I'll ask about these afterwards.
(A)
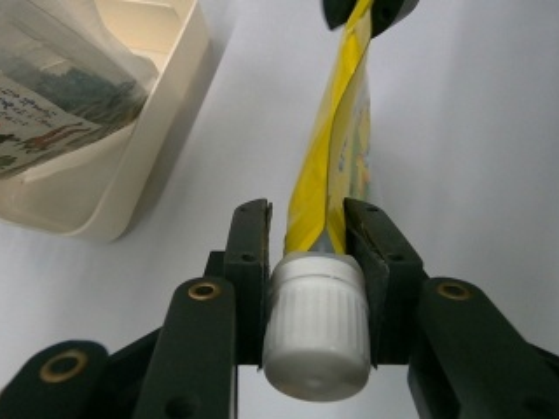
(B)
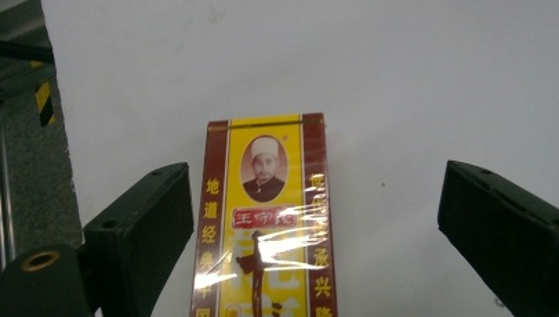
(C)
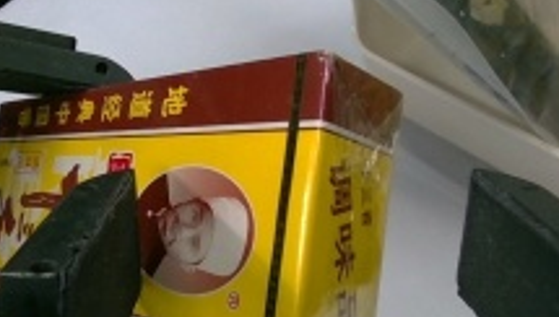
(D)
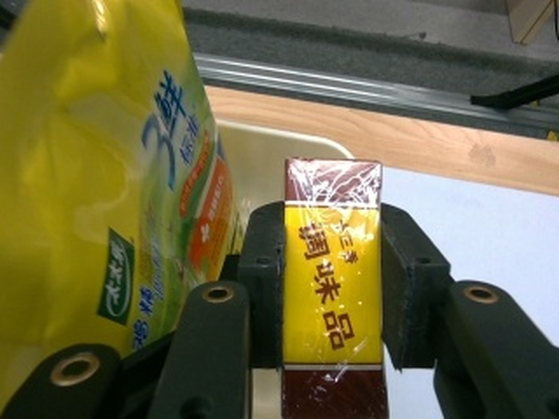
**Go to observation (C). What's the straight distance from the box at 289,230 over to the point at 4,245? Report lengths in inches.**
approx. 4 in

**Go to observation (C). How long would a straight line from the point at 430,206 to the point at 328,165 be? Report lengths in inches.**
approx. 8 in

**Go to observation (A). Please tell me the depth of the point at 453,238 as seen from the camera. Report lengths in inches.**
approx. 10 in

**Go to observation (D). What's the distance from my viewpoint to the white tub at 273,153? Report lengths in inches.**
approx. 9 in

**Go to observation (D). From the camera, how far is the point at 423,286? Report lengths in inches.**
approx. 3 in

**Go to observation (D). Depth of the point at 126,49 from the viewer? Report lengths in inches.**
approx. 3 in

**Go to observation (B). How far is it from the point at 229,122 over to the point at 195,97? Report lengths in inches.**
approx. 2 in

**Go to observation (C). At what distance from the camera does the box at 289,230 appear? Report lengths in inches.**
approx. 3 in

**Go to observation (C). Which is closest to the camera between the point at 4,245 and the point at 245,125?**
the point at 245,125

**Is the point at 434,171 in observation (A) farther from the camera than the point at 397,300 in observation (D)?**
yes

